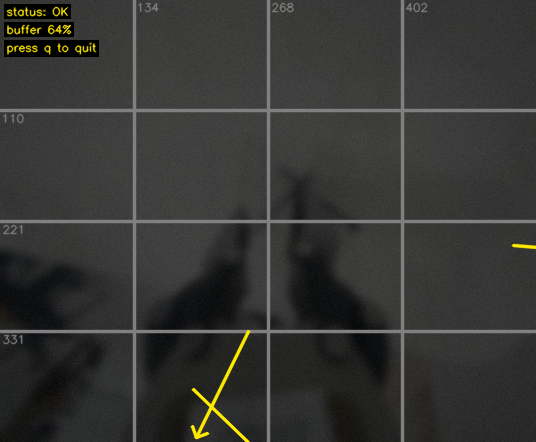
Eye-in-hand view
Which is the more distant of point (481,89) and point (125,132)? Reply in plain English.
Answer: I think point (125,132).
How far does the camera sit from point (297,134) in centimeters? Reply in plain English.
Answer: Somewhere near 12.7 cm.
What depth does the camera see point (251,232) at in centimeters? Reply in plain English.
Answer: 18.2 cm from the camera.
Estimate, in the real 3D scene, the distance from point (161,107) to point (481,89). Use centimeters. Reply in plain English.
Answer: I get 19.8 cm.
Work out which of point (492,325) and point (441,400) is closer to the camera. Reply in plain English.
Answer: It's point (492,325).
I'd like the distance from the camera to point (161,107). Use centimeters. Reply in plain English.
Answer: Depth: 14.6 cm.
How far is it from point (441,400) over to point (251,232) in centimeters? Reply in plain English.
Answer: It comes to 215.2 cm.
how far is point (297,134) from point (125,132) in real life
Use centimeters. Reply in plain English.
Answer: Approximately 15.7 cm.
